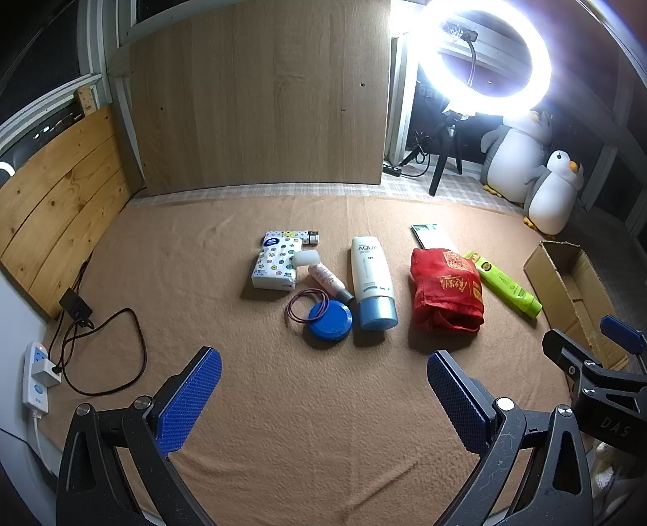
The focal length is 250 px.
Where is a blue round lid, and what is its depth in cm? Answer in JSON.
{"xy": [333, 325], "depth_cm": 27.0}
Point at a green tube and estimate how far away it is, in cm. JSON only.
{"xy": [504, 285], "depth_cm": 30.5}
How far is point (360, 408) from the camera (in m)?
0.224
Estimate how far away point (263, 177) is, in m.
0.478
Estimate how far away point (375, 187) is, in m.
0.482
